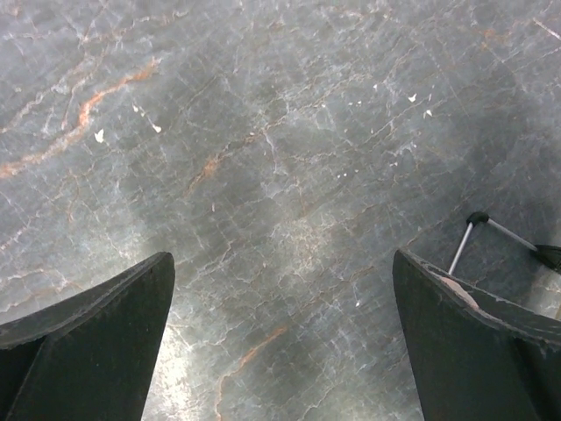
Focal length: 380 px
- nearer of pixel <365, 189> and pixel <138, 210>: pixel <138, 210>
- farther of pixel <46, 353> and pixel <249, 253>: pixel <249, 253>
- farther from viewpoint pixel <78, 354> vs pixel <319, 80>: pixel <319, 80>
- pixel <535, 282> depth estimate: 0.450 metres
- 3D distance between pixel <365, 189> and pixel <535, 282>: 0.253 metres
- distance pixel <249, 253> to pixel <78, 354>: 0.275 metres
